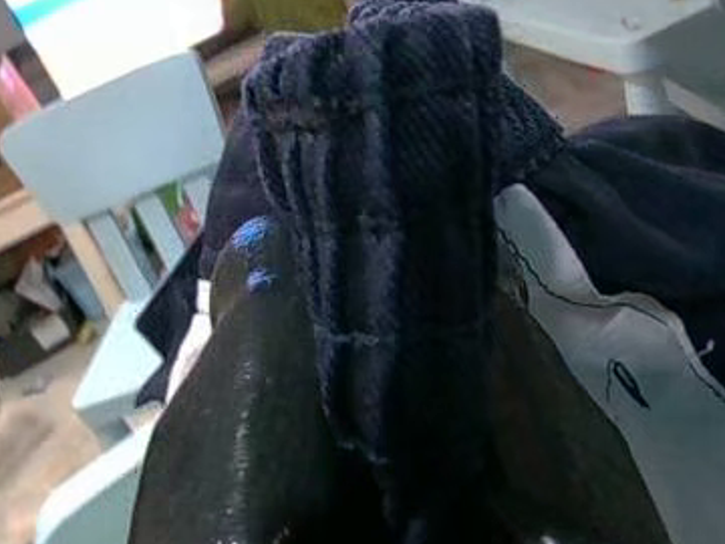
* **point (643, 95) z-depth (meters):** 0.983
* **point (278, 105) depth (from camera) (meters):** 0.064
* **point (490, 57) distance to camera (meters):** 0.060
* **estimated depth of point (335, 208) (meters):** 0.060
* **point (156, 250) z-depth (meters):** 1.194
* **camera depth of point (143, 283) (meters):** 1.207
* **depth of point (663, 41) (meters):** 0.945
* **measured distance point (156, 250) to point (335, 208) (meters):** 1.174
